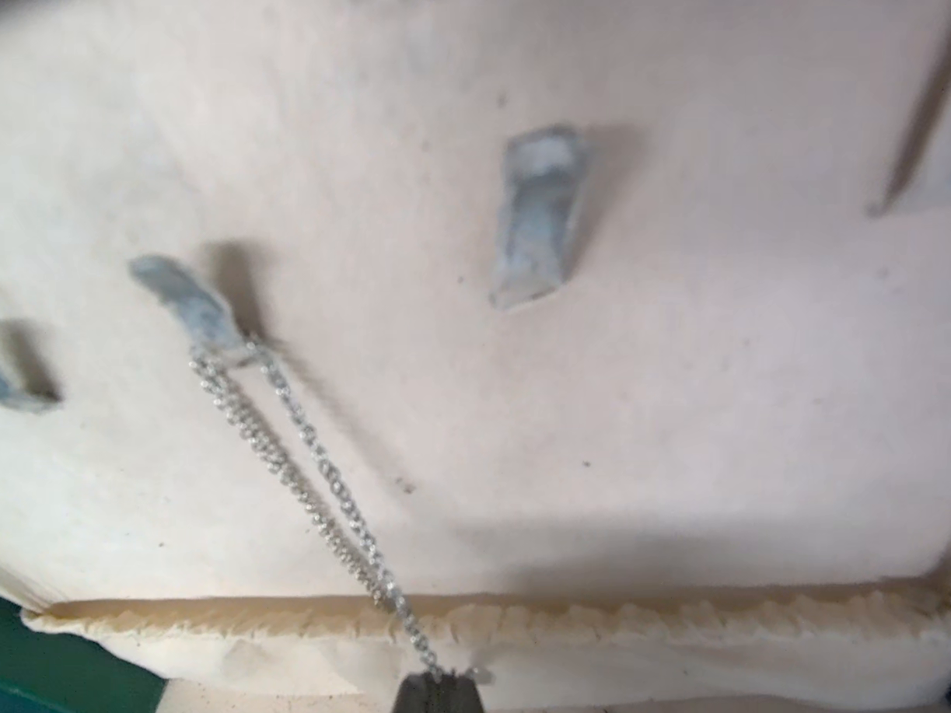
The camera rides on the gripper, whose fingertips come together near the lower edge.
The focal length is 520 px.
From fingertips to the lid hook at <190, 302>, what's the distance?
About 7.6 cm

